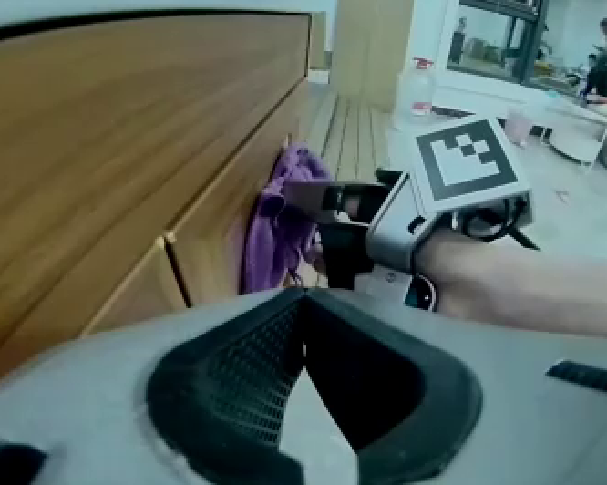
### Pick the farther one: the surface at (308,159) or the surface at (407,59).
surface at (407,59)

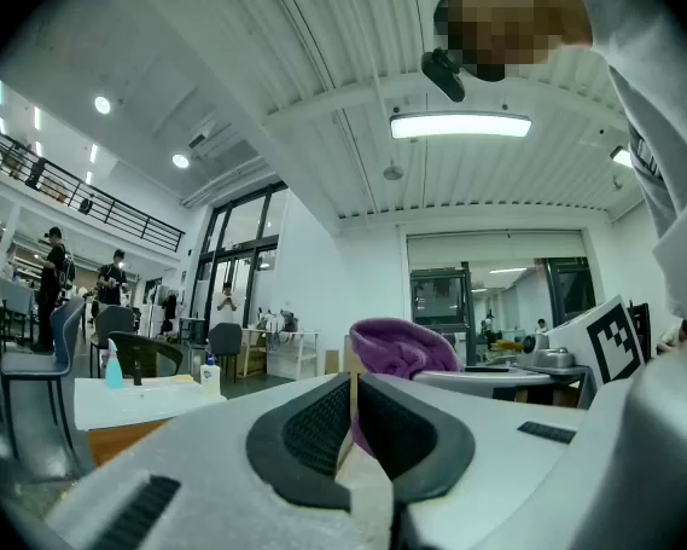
### Pick the farther one: the surface at (470,275) or the surface at (273,255).
surface at (273,255)

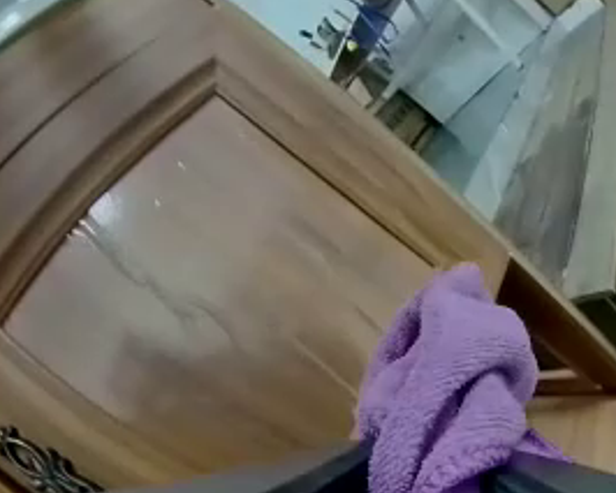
### Pick the farther one: the surface at (350,144) or the surface at (455,466).
surface at (350,144)

